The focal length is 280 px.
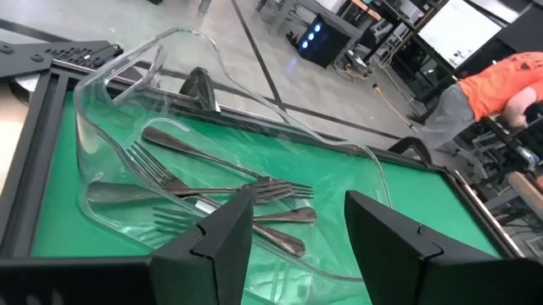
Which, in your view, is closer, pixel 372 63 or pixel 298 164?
pixel 298 164

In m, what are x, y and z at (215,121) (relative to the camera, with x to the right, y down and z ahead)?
(-0.077, -0.043, 0.355)

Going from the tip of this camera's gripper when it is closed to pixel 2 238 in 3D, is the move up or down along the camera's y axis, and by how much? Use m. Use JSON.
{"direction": "down", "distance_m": 0.031}

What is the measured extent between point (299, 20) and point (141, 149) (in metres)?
3.609

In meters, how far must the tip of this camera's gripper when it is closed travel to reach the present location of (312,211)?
0.248

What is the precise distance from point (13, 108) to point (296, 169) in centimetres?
30.6

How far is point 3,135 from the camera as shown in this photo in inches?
8.30

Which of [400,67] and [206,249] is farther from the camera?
[400,67]

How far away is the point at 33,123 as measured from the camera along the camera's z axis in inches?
8.40

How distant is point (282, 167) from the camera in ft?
1.242

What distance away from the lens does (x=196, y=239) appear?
0.066m

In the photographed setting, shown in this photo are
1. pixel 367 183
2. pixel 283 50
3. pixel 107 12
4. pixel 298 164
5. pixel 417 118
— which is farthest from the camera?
pixel 417 118

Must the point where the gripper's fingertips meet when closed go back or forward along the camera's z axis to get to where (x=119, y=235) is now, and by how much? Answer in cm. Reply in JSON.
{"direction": "forward", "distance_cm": 10.2}

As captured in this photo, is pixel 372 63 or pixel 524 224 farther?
pixel 372 63

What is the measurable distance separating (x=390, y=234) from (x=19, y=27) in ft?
6.430

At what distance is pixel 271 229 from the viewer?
0.296 metres

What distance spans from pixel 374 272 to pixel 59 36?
1.952 m

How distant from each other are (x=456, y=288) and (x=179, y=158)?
27.8 cm

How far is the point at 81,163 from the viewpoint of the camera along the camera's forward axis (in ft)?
0.563

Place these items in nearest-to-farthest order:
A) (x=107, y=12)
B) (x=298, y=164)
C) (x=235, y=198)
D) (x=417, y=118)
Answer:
(x=235, y=198)
(x=298, y=164)
(x=107, y=12)
(x=417, y=118)

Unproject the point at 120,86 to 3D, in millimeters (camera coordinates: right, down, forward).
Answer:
(-162, -72, 287)

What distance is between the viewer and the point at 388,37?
4462 millimetres

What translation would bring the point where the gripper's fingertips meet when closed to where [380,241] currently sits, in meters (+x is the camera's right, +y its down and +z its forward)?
(0.020, 0.005, -0.032)

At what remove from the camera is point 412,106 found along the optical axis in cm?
477.7

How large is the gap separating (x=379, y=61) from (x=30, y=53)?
5482 millimetres

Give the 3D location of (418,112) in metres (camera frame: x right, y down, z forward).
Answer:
(2.490, -0.741, 4.710)

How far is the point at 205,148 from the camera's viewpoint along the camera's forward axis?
1.056 ft
